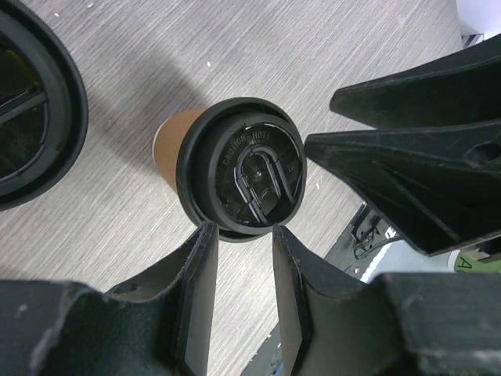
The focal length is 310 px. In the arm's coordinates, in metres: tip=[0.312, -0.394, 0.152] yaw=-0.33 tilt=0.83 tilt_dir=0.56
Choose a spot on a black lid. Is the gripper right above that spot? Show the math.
Black lid: at (42, 92)
Going straight down, the gripper lands at: (220, 213)
Gap right in the image ≈ -0.072 m
Gap up in the image ≈ 0.062 m
Image right, in the arm's axes = (cos(yaw), sin(yaw)) = (cos(-0.33), sin(-0.33)) = (0.946, -0.324)
Image up, in the arm's axes = (-sin(yaw), cos(yaw)) = (0.324, 0.946)
Move = gap right × image right + gap up × image up = -0.072 × (0.946, -0.324) + 0.062 × (0.324, 0.946) = (-0.048, 0.082) m
Target = tip + move = (0.312, -0.394) + (-0.048, 0.082) = (0.264, -0.312) m
Length of the move = √((-0.048)² + 0.082²) = 0.095 m
Lined up (within 0.02 m)? 0.095 ≥ 0.02, so no
